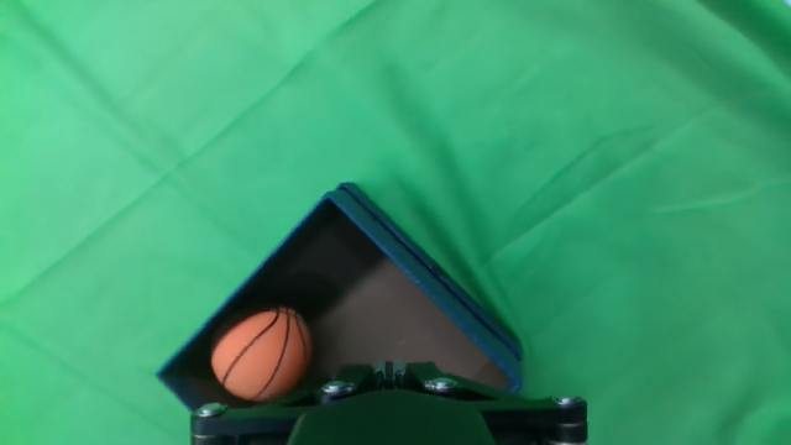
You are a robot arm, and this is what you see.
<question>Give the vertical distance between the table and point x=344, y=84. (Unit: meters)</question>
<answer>0.000 m.</answer>
